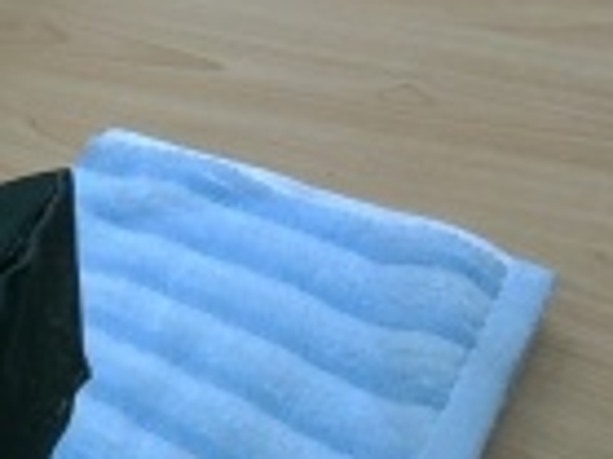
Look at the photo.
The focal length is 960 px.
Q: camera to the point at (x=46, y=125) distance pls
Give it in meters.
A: About 0.349 m from the camera.
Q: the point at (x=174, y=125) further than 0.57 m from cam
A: no
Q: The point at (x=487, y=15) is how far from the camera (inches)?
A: It's roughly 14.7 in from the lens.
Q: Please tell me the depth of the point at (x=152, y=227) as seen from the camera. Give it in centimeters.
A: The camera is 28.8 cm from the point at (x=152, y=227).
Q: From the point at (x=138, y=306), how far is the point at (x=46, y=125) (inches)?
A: That's roughly 4.5 in.
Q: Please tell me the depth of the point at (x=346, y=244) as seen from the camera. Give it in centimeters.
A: It's 27.2 cm away.
